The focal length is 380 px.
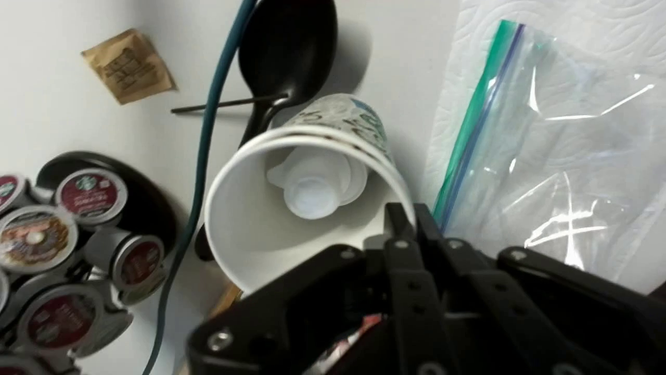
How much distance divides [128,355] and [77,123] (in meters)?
0.374

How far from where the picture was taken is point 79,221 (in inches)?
12.41

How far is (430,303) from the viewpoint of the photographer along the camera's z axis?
9.2 centimetres

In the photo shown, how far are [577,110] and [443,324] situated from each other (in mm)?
252

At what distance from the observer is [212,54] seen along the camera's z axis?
0.300 m

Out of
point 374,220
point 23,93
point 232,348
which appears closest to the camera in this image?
point 232,348

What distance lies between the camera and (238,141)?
0.338m

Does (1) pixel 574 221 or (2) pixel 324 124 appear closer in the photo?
(2) pixel 324 124

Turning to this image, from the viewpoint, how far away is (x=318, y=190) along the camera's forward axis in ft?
0.593

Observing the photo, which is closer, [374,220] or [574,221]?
[374,220]

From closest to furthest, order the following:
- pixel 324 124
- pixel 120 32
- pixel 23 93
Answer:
pixel 324 124, pixel 120 32, pixel 23 93

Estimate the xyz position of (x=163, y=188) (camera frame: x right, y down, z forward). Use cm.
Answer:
(-17.3, 0.0, 38.1)

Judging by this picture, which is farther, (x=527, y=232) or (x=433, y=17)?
(x=527, y=232)

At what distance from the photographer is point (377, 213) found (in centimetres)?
20.4

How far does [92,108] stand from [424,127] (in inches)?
11.57

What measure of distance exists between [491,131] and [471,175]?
4.0 cm

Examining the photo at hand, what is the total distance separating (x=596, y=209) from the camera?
1.007 feet

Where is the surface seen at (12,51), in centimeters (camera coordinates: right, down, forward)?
(-27.9, -11.8, 32.9)

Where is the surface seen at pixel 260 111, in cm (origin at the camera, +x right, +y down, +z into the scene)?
(-5.8, -6.0, 29.4)

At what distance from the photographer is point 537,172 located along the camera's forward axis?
0.300m

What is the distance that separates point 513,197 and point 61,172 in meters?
0.402

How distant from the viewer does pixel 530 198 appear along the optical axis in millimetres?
311

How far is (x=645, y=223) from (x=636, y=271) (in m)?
0.051
